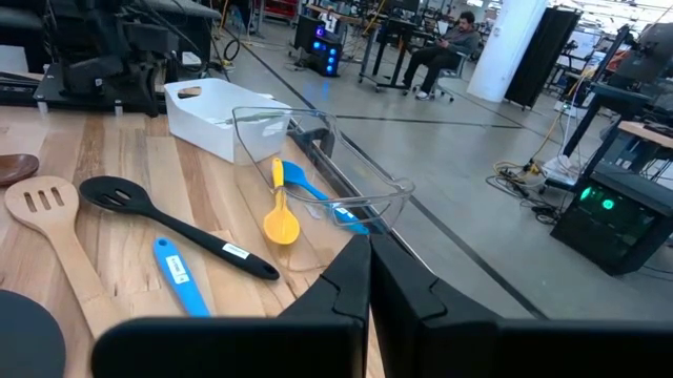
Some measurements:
How far back from the lens is the yellow spoon near (281,217)? [cm] Number only.
Answer:
44.6
Camera distance of the blue spoon near (312,191)? [cm] Number only.
Answer:
53.2
The yellow spoon near (281,217) is how far from the blue spoon near (312,191)? [cm] Number only.
Answer:
9.9
distance from point (489,78) to point (405,117)? [cm] Number only.
Answer:
214.2
Point (276,133) or point (530,243), farther from camera?
Answer:
point (530,243)
